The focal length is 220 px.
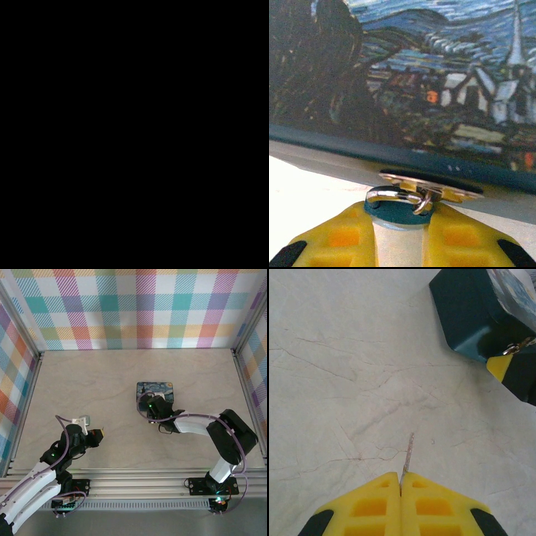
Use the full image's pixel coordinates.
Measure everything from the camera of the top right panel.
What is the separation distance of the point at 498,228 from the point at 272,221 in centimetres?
13.4

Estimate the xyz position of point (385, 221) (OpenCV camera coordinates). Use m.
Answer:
(-0.006, 0.030, 0.075)

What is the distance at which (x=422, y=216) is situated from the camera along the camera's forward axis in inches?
3.02

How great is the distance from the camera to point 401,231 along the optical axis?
0.262ft

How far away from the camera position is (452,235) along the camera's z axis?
0.222 feet

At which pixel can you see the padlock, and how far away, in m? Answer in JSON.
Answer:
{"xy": [396, 245], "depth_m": 0.061}

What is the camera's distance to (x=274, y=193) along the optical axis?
0.139 meters

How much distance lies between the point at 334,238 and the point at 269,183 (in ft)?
0.336

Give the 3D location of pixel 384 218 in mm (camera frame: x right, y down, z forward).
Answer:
(-6, 30, 76)

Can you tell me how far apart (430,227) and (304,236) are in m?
0.039

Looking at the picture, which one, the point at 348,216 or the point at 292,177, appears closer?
the point at 348,216

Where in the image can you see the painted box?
[444,83]

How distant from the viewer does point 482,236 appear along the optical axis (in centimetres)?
6.4

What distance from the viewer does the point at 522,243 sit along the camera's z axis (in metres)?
0.112

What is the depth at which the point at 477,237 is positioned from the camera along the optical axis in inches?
2.51

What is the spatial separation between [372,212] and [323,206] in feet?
0.222

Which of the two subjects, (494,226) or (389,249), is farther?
(494,226)

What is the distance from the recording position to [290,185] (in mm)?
138

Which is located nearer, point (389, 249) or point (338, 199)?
point (389, 249)
